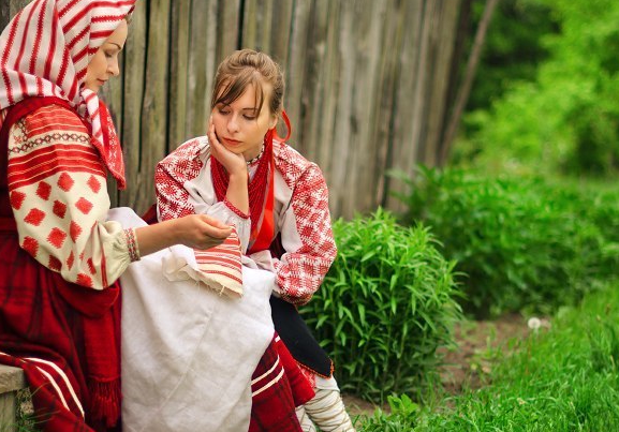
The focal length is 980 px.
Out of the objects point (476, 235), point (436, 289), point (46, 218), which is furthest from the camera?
point (476, 235)

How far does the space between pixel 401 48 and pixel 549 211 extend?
62.1 inches

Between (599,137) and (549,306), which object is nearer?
(549,306)

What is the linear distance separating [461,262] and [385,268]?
1.80 metres

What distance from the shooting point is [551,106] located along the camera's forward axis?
17779 millimetres

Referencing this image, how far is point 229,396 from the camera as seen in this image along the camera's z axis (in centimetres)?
314

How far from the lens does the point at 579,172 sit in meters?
16.9

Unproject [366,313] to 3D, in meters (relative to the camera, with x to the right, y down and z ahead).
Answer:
(0.26, 0.45, 4.53)

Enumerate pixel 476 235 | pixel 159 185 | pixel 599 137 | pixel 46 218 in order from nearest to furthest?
pixel 46 218
pixel 159 185
pixel 476 235
pixel 599 137

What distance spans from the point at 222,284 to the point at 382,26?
3940 mm

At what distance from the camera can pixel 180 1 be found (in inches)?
171

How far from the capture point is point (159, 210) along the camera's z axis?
3622 mm

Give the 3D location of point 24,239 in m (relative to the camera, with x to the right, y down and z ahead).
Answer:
(-0.86, 0.07, 2.91)

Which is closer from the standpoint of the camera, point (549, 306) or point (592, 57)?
point (549, 306)

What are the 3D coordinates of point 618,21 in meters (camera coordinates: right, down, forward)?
(5.49, -3.45, 17.84)

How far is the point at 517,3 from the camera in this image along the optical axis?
2447 centimetres

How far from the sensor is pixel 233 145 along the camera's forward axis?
3478mm

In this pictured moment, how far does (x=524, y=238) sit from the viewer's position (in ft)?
20.9

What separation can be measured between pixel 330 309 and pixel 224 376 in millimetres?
1403

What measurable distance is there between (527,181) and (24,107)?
5.99 meters

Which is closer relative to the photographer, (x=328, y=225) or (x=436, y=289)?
(x=328, y=225)

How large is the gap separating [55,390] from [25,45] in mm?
1040

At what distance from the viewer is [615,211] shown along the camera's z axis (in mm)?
7184
